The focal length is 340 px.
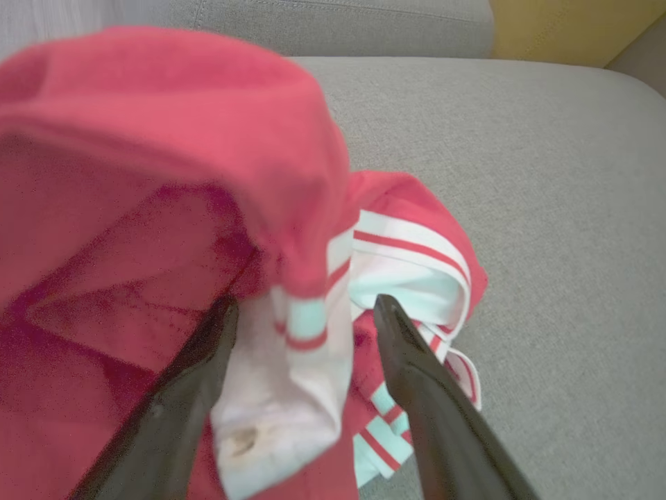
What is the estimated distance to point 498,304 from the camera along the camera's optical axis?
0.276 m

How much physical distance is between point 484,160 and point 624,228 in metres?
0.192

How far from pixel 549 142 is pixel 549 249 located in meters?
0.157

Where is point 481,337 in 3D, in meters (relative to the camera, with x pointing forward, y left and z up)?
(0.254, -0.104, -0.062)

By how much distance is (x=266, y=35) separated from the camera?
1.339ft

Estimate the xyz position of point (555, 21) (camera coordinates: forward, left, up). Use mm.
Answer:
(585, -362, 374)

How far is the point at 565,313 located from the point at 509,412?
0.375ft

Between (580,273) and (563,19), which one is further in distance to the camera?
(563,19)

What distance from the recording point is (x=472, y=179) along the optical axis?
0.329 metres

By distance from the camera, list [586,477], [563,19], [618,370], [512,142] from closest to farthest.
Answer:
[586,477]
[618,370]
[512,142]
[563,19]

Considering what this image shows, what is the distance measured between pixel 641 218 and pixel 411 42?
38.2 centimetres

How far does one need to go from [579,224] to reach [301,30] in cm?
38.8

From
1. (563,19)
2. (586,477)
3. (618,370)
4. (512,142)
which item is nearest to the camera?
(586,477)

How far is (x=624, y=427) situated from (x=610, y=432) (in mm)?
18

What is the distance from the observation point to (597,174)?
1.410 ft

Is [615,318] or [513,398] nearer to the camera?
[513,398]

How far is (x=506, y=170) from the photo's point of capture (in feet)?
1.173

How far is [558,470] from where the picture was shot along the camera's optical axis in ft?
0.766

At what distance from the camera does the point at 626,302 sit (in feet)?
1.127

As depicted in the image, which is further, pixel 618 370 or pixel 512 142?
pixel 512 142

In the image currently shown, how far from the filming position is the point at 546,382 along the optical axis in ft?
0.857

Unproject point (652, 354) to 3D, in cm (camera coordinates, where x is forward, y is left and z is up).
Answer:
(32.5, -28.3, -9.3)

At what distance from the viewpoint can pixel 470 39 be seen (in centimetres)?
62.5
